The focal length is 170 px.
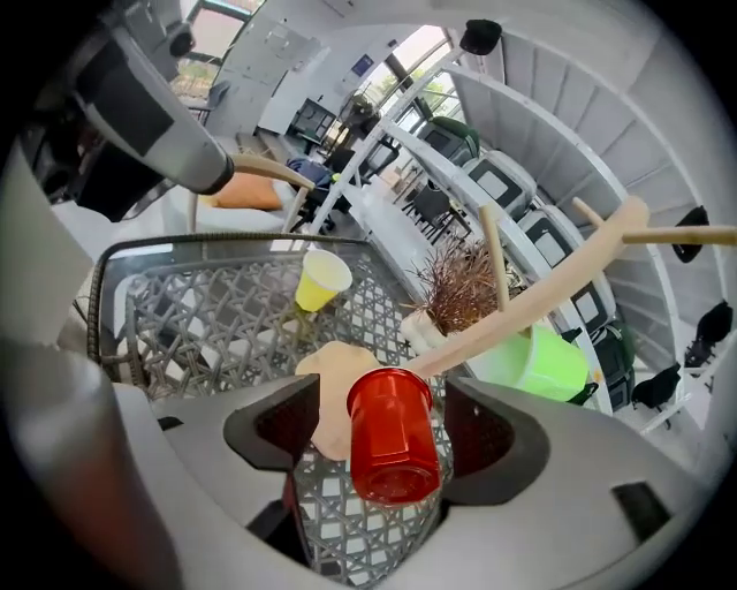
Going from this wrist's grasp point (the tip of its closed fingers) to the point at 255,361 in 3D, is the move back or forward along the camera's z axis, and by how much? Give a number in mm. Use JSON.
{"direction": "forward", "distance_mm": 74}

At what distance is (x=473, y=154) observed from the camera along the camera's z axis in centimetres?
63.1

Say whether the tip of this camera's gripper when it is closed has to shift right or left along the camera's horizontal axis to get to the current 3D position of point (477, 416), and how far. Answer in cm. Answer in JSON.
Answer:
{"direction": "right", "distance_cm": 4.7}

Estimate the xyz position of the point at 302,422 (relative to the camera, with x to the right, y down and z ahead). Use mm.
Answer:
(-35, 61, 68)

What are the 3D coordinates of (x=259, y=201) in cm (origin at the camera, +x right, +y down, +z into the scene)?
(-69.7, -54.9, 85.1)

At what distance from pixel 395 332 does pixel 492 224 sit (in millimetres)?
334

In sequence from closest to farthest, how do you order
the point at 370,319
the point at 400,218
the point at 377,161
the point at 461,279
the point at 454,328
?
the point at 461,279 < the point at 454,328 < the point at 370,319 < the point at 400,218 < the point at 377,161

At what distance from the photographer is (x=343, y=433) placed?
0.17 metres

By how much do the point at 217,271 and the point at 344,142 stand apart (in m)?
1.67

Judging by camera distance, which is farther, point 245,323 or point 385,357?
point 385,357

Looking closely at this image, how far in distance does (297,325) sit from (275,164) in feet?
1.73

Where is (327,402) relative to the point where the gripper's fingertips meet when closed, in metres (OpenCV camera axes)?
(-0.053, 0.080, 0.081)

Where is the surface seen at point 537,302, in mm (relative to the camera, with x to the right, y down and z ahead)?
(98, 6, 84)

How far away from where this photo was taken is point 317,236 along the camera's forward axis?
392mm

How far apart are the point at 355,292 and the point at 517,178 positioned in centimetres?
78.0

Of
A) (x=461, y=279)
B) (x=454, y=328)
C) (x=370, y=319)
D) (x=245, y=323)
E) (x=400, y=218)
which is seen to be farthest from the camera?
(x=400, y=218)

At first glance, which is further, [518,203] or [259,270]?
[518,203]

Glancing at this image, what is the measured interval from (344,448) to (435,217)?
2.10m

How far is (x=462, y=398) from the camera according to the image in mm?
67

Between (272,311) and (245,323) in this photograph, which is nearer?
(245,323)

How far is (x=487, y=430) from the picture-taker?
49mm

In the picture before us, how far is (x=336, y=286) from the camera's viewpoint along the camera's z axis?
227 millimetres

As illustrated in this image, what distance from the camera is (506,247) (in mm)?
832

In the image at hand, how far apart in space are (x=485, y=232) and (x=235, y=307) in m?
0.28

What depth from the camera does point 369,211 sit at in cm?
78.1

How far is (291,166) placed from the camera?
3.214 ft

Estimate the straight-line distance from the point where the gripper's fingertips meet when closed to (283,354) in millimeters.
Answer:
159
